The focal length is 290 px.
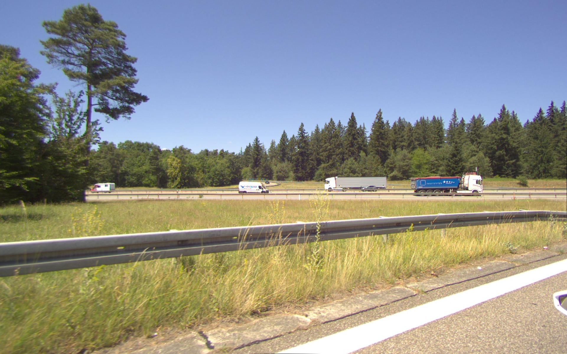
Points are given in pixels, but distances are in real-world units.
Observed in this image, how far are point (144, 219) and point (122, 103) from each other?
26.1m

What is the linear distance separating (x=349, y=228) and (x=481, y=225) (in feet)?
14.5

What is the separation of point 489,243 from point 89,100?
32348mm

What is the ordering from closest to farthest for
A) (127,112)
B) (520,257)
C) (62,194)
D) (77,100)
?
(520,257)
(62,194)
(77,100)
(127,112)

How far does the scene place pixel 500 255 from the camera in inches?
231

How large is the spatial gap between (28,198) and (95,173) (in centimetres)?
869

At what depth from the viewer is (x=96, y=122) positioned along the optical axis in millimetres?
26864

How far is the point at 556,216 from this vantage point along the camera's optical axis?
30.4 feet

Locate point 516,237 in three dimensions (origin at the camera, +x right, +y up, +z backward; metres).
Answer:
(5.41, -1.31, -6.83)

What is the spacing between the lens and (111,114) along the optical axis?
27352 mm

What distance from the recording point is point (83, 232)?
7083mm

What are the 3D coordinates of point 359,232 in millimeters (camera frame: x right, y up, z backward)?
(1289, -889, -5057)

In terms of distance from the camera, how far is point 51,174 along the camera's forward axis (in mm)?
20012

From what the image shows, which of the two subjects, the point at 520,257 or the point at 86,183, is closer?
the point at 520,257

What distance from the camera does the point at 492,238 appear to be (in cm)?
645

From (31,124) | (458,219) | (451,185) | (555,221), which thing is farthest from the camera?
(451,185)

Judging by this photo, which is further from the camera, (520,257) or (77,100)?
(77,100)

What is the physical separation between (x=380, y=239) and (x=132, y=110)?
103ft

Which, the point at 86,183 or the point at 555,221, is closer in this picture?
the point at 555,221

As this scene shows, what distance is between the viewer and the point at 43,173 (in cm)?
1874

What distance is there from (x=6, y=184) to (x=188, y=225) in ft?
45.4

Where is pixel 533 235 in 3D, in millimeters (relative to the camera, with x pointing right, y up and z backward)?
(6244, -1370, -7319)

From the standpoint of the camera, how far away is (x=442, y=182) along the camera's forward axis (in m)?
53.8
